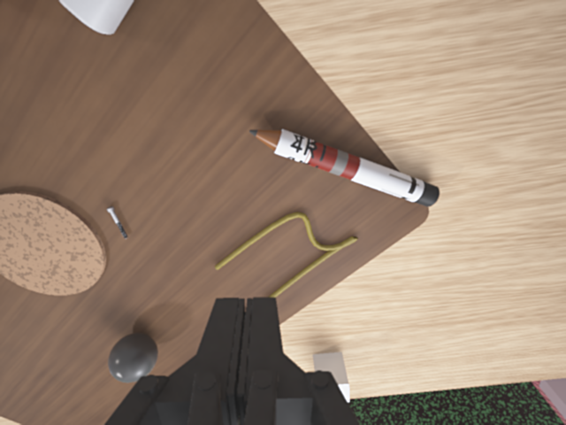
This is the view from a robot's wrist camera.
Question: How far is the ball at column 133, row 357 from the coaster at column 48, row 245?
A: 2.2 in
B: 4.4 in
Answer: B

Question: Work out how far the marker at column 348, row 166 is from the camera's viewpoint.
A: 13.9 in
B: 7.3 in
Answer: B

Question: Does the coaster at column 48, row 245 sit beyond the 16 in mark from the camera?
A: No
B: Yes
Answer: A

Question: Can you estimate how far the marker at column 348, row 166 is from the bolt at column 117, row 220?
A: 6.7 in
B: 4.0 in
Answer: A

